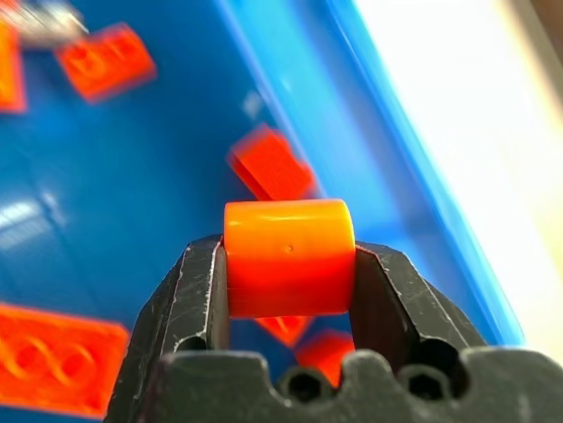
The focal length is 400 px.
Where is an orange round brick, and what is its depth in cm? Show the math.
Position in the image: (288, 258)
Opposite edges: (288, 200), (292, 315)
Size in pixels = sqrt((292 - 288)^2 + (315 - 200)^2) = 115 px
Physical size ≈ 2.9 cm
Depth = focal length * physical size / size in pixels = 400 * 2.9 / 115 = 10.1 cm
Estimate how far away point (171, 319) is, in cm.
6.6
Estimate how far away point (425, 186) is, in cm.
13.3
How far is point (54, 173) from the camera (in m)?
0.150
